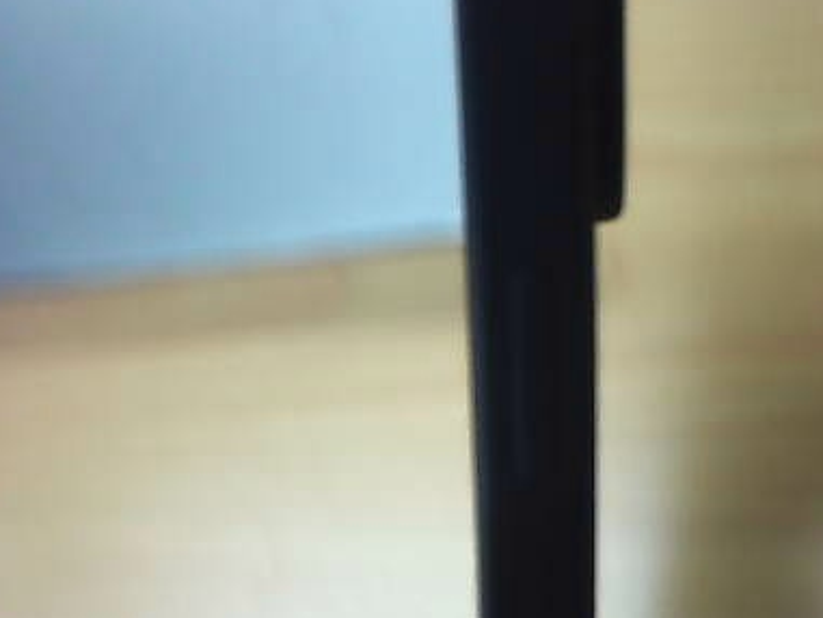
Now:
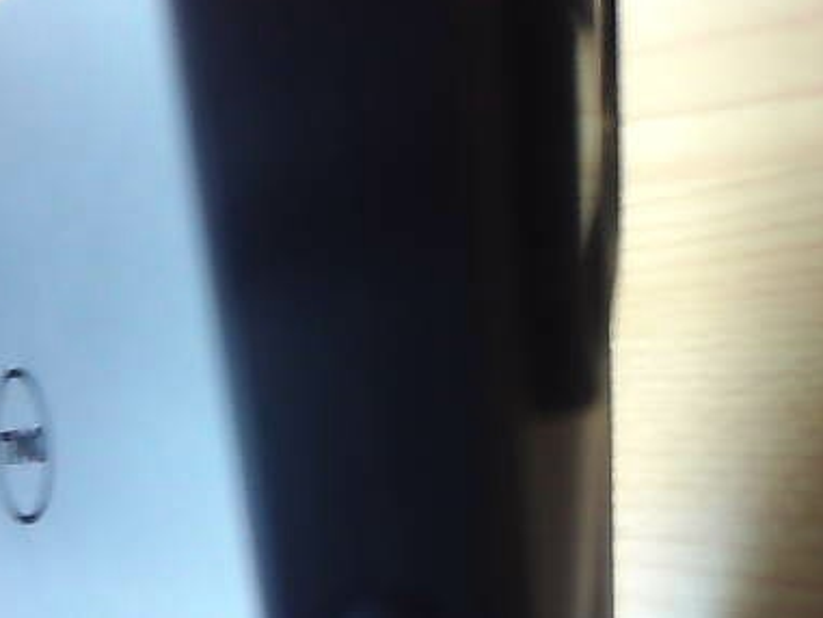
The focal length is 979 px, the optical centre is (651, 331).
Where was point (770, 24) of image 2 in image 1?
out of view
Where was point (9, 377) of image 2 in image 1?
out of view
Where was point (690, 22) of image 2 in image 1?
out of view
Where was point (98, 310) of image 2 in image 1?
out of view
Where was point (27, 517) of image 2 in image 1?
out of view
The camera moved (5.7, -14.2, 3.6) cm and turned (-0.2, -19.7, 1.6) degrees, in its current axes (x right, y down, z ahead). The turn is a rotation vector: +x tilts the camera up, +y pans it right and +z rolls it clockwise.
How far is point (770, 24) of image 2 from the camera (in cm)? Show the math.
Match in image 1: out of view, so can't triangulate
Depth ≈ 13.5 cm
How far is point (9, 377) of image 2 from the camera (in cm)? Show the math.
Match in image 1: out of view, so can't triangulate
Depth ≈ 27.0 cm
